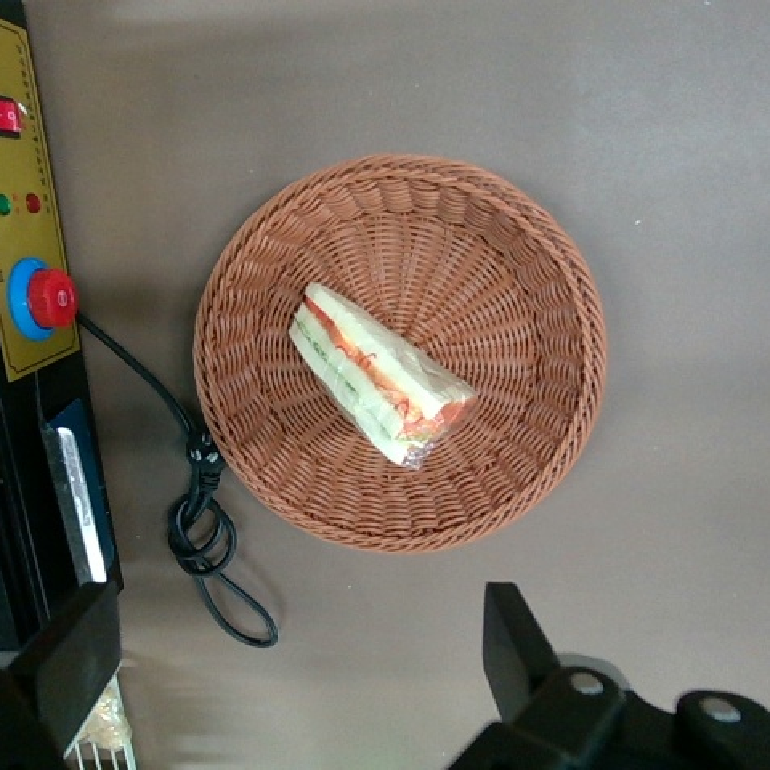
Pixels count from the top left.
Prompt: I'm curious how wide the basket at 517,297 is.
Response: Roughly 29.4 cm

Prompt: Tell me the distance from the viewpoint to the basket at 517,297.
Response: Roughly 47.0 cm

